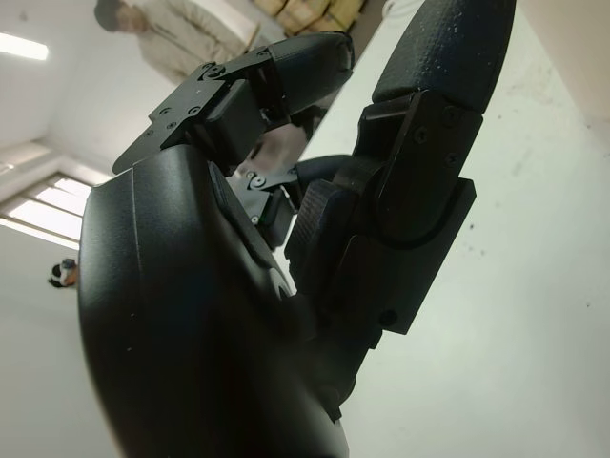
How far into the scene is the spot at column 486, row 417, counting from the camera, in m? It's 0.139 m away.
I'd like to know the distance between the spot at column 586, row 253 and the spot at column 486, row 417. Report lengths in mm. About 91 mm apart.
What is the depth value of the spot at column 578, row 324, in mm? Depth: 116 mm.
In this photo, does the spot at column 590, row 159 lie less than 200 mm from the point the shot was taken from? yes
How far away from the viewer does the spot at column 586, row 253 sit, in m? Roughly 0.120 m.
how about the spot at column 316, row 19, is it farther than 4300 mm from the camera no
